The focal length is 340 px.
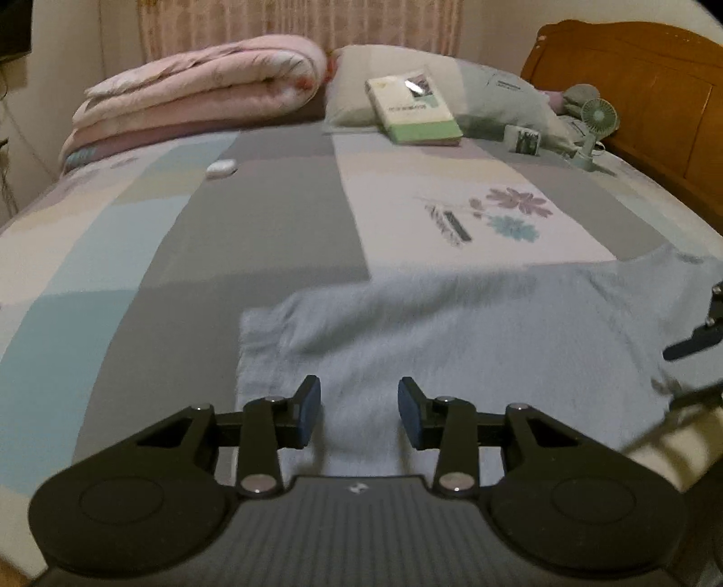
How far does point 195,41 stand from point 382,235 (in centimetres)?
241.8

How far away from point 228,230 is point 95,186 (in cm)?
52.5

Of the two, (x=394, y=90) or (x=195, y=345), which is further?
(x=394, y=90)

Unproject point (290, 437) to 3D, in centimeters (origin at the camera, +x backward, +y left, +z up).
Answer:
(-9.6, 2.0, -4.1)

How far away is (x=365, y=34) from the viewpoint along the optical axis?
5.910 feet

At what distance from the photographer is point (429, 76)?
69.7cm

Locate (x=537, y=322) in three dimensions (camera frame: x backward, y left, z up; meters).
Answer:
(-0.254, -0.153, -0.015)

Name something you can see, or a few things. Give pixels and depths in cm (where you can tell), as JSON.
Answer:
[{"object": "patchwork bedsheet", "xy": [271, 217], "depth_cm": 39.2}, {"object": "small fan", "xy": [592, 131], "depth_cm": 62.3}, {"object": "wooden headboard", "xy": [633, 90]}, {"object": "light blue garment", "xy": [452, 334], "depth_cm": 24.3}, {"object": "folded pink quilt", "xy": [199, 100], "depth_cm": 74.7}, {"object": "pillow", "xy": [452, 86], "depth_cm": 71.4}]

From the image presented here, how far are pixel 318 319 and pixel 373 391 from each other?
0.061 m

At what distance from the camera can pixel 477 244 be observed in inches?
14.24

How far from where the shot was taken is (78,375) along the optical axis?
206 mm

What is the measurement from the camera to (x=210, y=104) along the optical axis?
75.9 centimetres

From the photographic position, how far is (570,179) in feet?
1.930

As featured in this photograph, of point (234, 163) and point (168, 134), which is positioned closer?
point (234, 163)

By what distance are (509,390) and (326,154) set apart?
0.541 meters

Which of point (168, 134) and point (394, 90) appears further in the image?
point (168, 134)

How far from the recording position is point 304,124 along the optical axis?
82.0cm

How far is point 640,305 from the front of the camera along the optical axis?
27.0 cm
